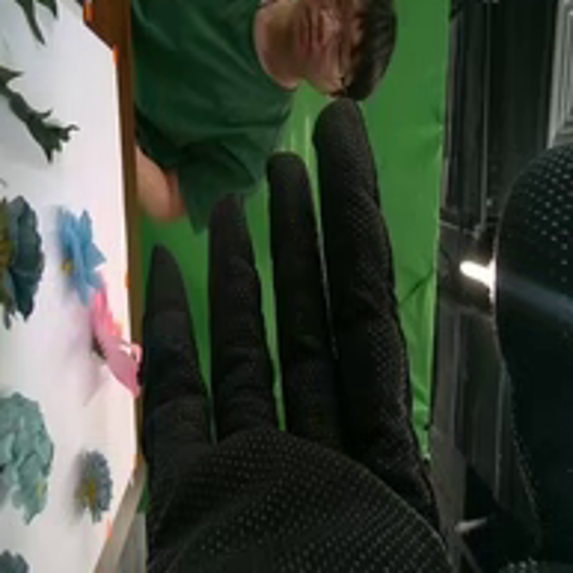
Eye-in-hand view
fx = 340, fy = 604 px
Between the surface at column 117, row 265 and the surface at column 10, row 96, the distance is 18 centimeters.
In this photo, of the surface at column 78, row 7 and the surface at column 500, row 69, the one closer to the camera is the surface at column 78, row 7.
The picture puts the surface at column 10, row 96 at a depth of 21 centimeters.
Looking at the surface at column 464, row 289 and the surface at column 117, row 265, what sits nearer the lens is the surface at column 117, row 265.
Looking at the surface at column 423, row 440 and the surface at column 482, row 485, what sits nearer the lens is the surface at column 423, row 440.
